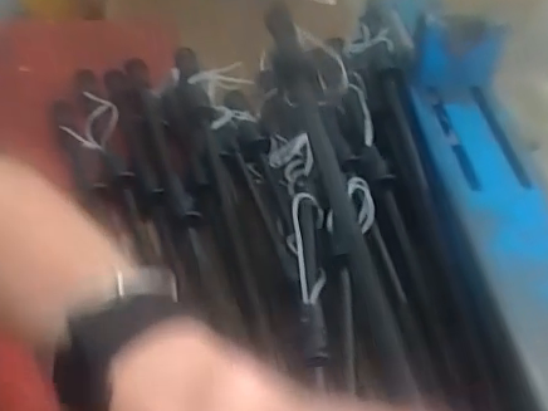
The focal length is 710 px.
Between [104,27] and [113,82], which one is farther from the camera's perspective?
[104,27]

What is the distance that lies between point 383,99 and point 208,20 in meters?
0.455

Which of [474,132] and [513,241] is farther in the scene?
[474,132]

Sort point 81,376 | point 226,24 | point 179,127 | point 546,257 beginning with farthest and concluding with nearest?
point 226,24, point 179,127, point 546,257, point 81,376

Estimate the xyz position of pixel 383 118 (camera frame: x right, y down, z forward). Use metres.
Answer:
(0.095, -0.075, 0.613)

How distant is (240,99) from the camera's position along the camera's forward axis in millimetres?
726

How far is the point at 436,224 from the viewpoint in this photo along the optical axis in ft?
1.876

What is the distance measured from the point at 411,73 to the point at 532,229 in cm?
19.1

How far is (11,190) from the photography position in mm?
307

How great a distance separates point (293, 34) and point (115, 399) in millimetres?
337

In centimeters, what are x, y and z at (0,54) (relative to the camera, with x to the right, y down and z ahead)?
(-29.8, -16.4, 76.0)

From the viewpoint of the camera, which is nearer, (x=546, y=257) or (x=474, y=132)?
(x=546, y=257)

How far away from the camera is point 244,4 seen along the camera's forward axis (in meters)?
0.969

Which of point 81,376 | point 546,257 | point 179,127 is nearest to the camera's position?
point 81,376

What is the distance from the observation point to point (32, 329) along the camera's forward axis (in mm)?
276

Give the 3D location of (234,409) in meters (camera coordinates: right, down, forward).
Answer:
(-0.013, 0.068, 0.239)

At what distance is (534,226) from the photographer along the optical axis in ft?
1.650

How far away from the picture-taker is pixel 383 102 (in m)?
0.623

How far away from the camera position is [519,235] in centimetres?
49.6

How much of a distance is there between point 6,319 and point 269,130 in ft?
1.387

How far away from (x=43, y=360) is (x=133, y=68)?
43.2 centimetres

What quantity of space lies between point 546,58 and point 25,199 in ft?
2.162

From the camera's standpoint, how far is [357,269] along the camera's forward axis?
0.582 meters
